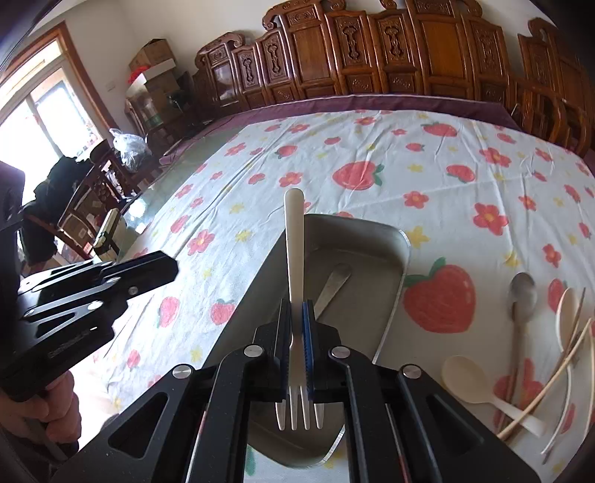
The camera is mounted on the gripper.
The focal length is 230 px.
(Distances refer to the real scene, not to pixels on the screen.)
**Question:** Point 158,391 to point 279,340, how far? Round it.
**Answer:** ~5 cm.

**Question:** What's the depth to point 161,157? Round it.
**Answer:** ~134 cm.

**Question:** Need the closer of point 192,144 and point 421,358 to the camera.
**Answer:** Point 421,358.

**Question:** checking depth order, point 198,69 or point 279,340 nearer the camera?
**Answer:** Point 279,340.

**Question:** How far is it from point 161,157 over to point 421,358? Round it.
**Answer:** ~177 cm.

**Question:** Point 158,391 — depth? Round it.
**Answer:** ~5 cm.

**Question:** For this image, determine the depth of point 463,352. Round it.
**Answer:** ~15 cm.

